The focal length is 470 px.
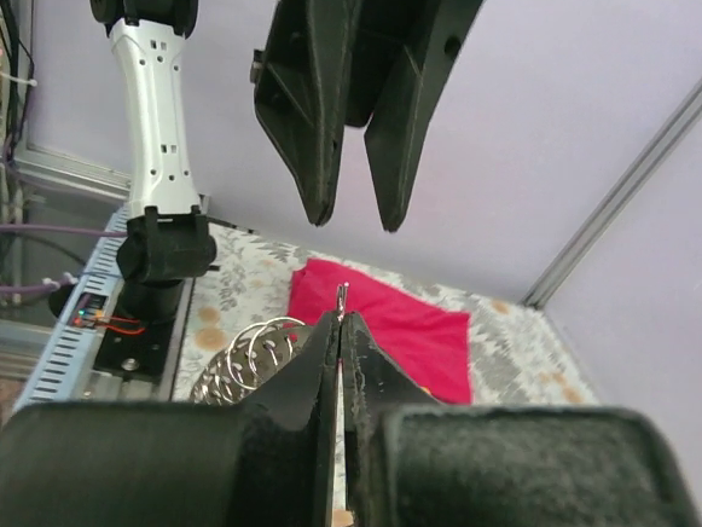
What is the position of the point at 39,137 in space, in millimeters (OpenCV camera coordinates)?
(-481, -195, 716)

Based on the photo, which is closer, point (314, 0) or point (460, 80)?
point (314, 0)

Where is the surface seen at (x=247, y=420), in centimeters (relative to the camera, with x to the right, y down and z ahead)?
(-0.8, 1.1, 3.4)

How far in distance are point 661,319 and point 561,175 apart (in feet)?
0.990

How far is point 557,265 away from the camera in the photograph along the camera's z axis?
100.3 centimetres

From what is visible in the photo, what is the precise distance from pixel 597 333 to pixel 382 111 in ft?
2.779

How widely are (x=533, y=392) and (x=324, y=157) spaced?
703 mm

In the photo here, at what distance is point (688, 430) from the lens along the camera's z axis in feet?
2.328

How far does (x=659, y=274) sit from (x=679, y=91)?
12.47 inches

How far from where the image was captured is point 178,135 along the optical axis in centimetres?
47.6

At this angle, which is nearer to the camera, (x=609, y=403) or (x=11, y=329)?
(x=11, y=329)

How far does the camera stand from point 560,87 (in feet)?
2.547

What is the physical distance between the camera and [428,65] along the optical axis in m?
0.190

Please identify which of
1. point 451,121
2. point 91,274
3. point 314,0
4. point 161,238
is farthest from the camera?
point 451,121

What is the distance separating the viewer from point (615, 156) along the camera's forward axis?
86.9 centimetres

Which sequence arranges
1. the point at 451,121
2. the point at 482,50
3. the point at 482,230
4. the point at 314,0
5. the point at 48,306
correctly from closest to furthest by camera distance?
1. the point at 314,0
2. the point at 48,306
3. the point at 482,50
4. the point at 451,121
5. the point at 482,230

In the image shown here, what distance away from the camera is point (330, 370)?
96 mm

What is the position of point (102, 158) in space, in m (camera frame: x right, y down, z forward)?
(-0.401, -0.168, 0.751)

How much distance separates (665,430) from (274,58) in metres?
0.829

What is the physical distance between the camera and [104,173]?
2.444 ft

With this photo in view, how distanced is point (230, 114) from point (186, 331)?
14.05 inches

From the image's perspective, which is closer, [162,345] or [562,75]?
[162,345]

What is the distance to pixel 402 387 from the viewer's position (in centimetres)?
8.6
